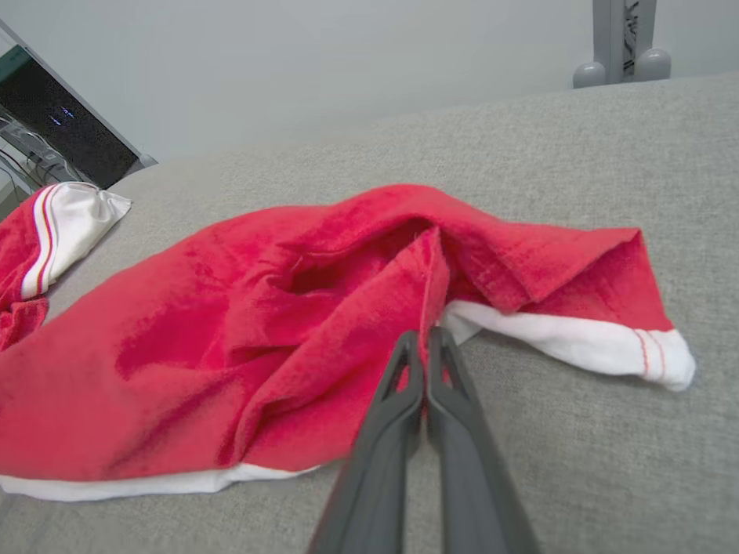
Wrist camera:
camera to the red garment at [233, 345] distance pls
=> approx. 15.1 centimetres
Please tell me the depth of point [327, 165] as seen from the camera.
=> approx. 31.2 centimetres
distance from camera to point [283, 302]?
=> approx. 14.9 centimetres
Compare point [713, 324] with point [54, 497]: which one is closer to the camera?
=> point [713, 324]
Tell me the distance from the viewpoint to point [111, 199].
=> approx. 41.8 centimetres
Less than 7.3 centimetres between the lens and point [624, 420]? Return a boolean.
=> false
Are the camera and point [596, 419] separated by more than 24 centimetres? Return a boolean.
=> false
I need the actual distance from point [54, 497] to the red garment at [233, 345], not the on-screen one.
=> approx. 14.8 centimetres
